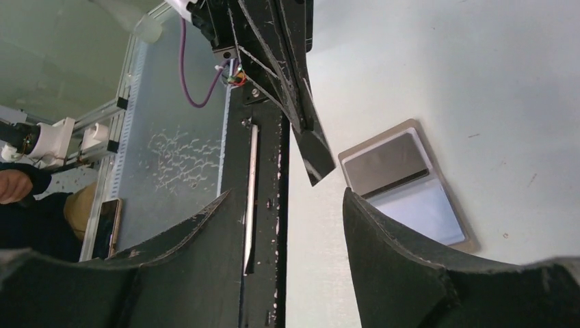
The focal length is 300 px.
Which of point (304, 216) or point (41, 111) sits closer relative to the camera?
point (304, 216)

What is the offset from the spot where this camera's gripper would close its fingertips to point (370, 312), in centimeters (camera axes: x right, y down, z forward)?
(2.8, 3.4, -4.9)

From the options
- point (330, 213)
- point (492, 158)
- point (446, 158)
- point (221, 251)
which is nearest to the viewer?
point (221, 251)

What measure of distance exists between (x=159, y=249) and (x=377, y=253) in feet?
0.209

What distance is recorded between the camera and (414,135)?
1.107ft

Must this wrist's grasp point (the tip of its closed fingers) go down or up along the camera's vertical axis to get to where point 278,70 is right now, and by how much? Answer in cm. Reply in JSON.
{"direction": "up", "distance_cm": 7.5}

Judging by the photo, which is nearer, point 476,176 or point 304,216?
point 476,176

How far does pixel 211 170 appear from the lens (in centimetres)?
52.1

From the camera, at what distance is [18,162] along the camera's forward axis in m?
0.848

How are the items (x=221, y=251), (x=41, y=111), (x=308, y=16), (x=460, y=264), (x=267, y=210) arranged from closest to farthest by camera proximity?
(x=460, y=264) → (x=221, y=251) → (x=308, y=16) → (x=267, y=210) → (x=41, y=111)

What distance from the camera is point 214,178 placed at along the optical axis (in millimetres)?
512

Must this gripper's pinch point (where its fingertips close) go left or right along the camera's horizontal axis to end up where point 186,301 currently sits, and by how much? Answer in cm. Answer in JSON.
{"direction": "left", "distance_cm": 2.7}

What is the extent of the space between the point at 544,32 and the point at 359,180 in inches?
9.63

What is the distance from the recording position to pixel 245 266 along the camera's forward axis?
0.426m

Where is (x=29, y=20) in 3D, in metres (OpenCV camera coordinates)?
(-1.063, -0.583, 1.183)

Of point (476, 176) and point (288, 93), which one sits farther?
point (476, 176)

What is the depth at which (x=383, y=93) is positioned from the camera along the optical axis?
38.4 cm

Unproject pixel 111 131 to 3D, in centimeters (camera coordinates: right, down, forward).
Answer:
(-49.0, -8.8, 79.0)

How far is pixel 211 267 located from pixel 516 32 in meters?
0.390

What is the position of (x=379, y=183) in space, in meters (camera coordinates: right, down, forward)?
(0.102, 0.023, 0.344)

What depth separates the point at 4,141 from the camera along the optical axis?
2.627 feet

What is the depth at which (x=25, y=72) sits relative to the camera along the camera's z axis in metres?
1.400

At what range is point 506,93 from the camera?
30.7cm

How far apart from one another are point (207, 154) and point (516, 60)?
0.465m

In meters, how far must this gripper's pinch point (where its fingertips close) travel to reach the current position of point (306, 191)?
0.261

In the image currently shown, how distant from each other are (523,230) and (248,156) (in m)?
0.364

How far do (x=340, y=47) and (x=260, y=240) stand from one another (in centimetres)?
31.1
